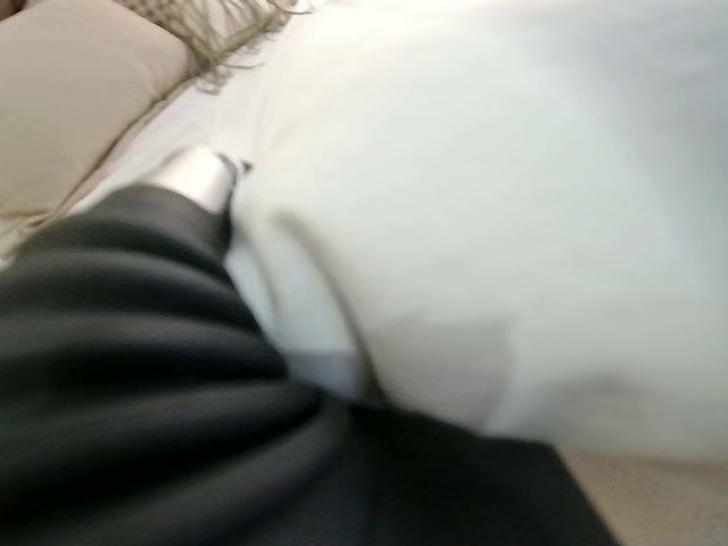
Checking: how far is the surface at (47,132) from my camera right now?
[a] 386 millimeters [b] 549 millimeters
[b] 549 millimeters
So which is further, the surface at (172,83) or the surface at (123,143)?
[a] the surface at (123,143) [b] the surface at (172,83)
[b] the surface at (172,83)
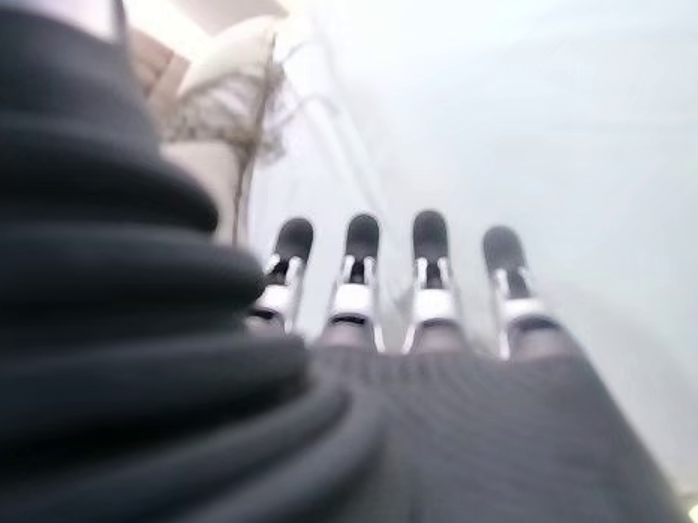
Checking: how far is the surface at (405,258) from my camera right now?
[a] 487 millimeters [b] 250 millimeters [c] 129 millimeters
[a] 487 millimeters
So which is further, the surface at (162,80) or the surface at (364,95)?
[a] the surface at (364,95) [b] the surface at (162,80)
[b] the surface at (162,80)
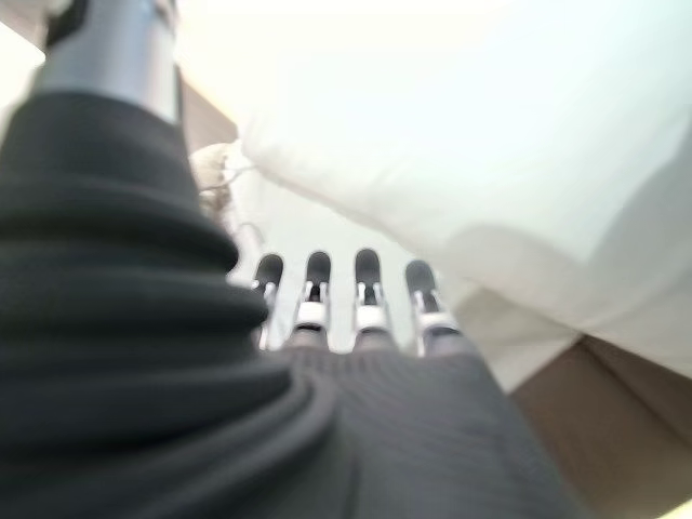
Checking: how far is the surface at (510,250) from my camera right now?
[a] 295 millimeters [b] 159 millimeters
[a] 295 millimeters
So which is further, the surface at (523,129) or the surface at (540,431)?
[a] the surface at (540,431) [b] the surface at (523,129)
[a] the surface at (540,431)
